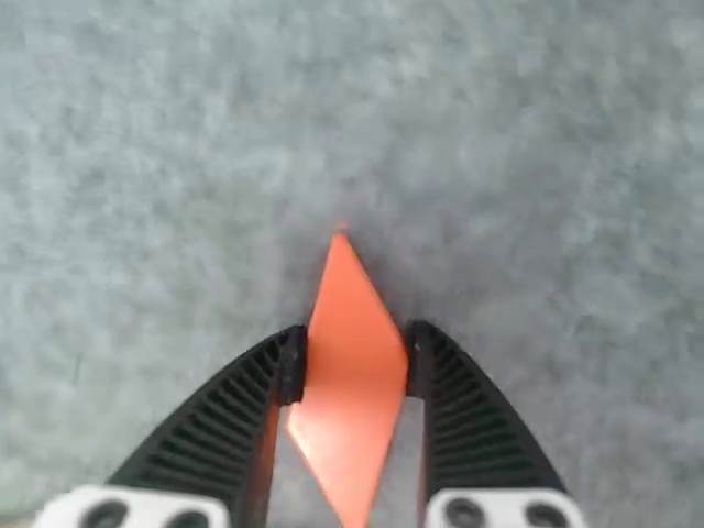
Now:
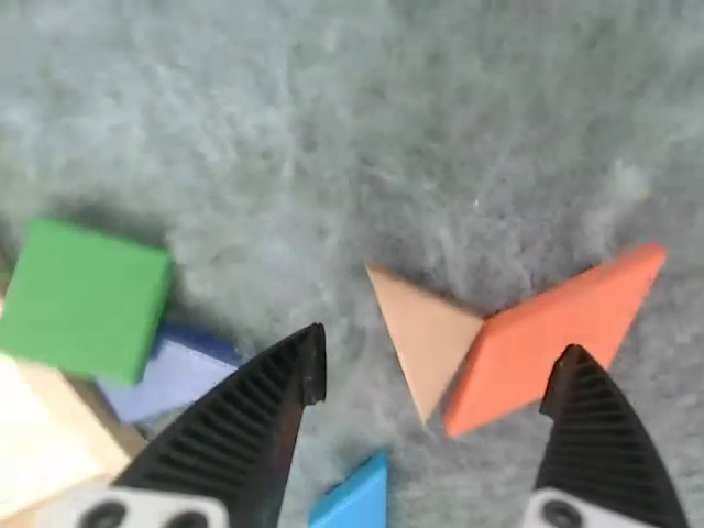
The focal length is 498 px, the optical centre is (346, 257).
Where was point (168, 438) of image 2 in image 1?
on the gripper
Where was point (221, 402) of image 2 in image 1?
on the gripper
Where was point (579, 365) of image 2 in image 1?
on the gripper
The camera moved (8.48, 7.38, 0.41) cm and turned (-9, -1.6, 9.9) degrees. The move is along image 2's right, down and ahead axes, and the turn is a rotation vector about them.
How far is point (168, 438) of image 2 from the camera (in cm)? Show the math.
Same point in image 1: it moves with the camera, so can't triangulate
Depth ≈ 8.8 cm
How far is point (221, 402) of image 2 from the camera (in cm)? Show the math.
Same point in image 1: it moves with the camera, so can't triangulate
Depth ≈ 9.6 cm
